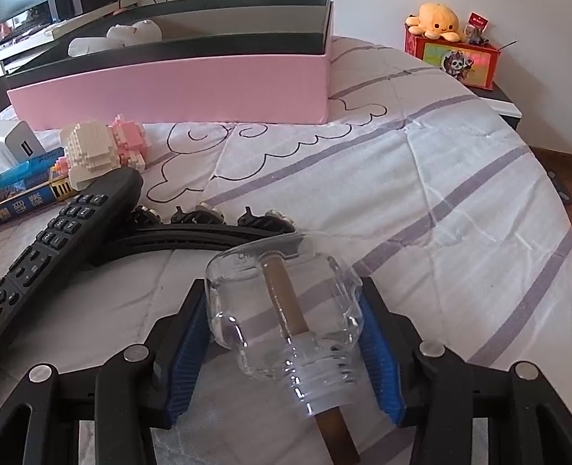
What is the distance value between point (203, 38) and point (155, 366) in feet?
0.590

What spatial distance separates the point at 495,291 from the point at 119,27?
0.378 metres

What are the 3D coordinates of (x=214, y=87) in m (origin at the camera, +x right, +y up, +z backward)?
(-0.044, 0.090, -0.194)

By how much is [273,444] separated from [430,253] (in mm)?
90

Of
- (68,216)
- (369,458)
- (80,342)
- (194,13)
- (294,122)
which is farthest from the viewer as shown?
(194,13)

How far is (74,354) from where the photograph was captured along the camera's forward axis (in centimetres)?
10.1

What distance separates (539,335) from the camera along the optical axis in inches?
3.75

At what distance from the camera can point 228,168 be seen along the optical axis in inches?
6.82

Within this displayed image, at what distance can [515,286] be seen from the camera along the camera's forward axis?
0.111 meters

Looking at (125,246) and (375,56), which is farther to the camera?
(375,56)

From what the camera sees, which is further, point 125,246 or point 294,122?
point 294,122

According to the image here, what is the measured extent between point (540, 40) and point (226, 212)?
1.542 metres

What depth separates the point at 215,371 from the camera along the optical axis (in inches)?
3.88

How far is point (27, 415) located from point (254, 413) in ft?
0.204

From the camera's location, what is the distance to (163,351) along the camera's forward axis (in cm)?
7.8

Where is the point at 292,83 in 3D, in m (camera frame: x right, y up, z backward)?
(0.004, 0.088, -0.186)

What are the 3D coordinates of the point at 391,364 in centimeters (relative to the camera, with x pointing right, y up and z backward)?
(2.5, -3.2, -7.4)

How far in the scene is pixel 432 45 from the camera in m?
0.913

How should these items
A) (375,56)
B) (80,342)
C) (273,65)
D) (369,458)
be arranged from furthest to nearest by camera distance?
(375,56)
(273,65)
(80,342)
(369,458)

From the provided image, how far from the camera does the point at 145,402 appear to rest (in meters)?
0.064

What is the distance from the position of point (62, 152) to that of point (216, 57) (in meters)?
0.116

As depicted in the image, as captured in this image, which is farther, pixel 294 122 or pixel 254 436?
pixel 294 122

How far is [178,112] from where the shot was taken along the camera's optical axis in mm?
210
